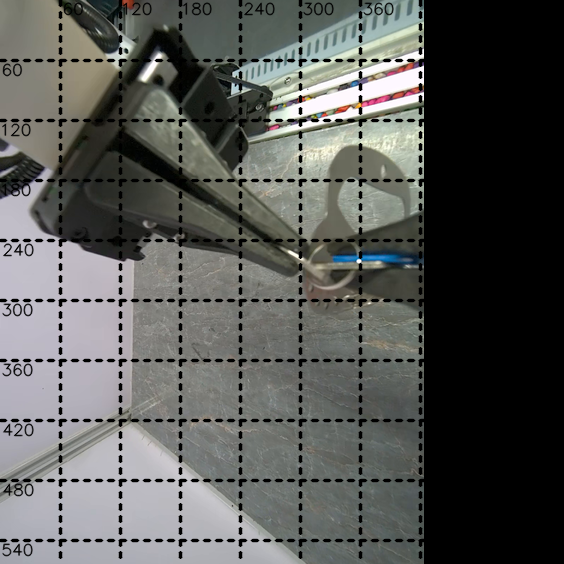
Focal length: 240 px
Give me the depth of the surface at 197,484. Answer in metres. 0.569
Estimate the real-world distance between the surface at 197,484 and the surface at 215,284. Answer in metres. 0.464
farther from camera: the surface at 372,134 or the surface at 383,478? surface at 383,478
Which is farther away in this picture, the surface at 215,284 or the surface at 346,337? surface at 215,284
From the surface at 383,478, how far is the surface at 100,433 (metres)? 0.640
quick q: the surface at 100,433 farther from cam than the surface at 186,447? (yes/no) Yes.
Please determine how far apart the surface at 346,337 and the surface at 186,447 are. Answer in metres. 0.455
